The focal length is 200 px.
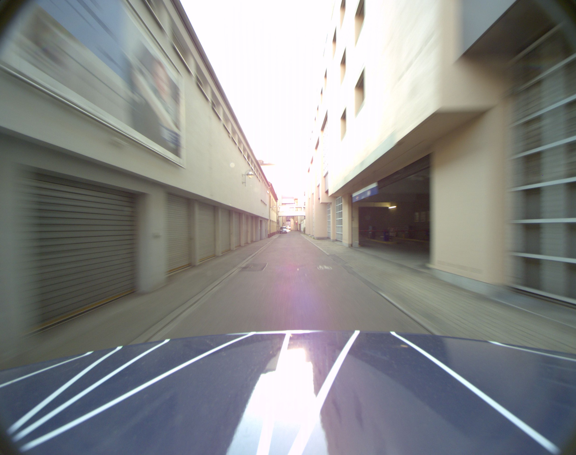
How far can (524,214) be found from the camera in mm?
3651

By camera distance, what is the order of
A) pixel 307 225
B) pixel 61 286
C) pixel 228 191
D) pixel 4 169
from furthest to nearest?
pixel 307 225 > pixel 228 191 > pixel 61 286 > pixel 4 169

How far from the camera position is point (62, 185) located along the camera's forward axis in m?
2.95

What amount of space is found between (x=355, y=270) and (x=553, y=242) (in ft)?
15.3

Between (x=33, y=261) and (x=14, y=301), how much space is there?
0.67 meters

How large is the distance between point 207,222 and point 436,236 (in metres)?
8.95

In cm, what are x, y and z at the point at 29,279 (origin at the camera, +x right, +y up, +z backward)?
(-358, -69, -279)

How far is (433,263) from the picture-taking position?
533 centimetres

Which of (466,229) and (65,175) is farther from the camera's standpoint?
(466,229)

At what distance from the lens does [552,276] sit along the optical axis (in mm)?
3174

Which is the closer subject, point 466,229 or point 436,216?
point 466,229

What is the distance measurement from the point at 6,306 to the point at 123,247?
2187 millimetres

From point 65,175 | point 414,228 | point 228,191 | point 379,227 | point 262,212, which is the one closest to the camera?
point 65,175

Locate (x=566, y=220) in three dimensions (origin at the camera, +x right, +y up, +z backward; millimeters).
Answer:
(4263, 135, -3111)

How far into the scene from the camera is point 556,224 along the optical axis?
3.13 meters

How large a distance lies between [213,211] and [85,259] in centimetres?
693

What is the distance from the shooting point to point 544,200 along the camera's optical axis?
11.0 feet

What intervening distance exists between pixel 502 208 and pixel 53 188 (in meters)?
7.65

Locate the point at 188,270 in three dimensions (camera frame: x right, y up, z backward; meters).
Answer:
(-3.84, -1.55, -7.74)

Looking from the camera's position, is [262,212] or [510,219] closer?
[510,219]

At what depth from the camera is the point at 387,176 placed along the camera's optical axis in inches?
325

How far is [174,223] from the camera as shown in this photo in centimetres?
685

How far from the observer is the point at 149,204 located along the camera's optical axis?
15.6ft
